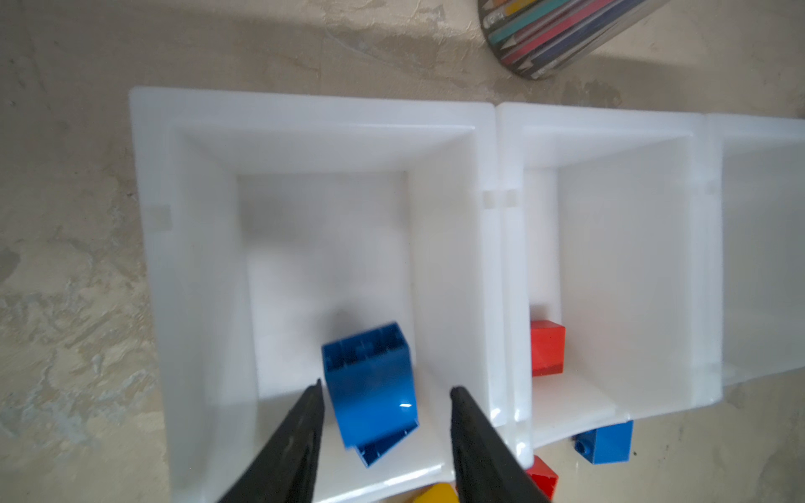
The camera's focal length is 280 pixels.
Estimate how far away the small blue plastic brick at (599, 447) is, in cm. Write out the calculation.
Real size ≈ 4.2 cm
Edge pixels: (578, 452), (631, 440)
Size in the image = sqrt((631 - 578)^2 + (452 - 440)^2) = 54 px
Depth = focal length * real size / size in the image = 280 * 4.2 / 54 = 21.8 cm
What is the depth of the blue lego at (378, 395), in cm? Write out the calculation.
Real size ≈ 3.9 cm
Edge pixels: (333, 408), (414, 385)
Size in the image = sqrt((414 - 333)^2 + (408 - 385)^2) = 84 px
Depth = focal length * real size / size in the image = 280 * 3.9 / 84 = 13.0 cm
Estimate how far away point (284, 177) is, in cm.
16.1
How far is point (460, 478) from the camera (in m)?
0.084
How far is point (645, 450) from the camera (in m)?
0.249
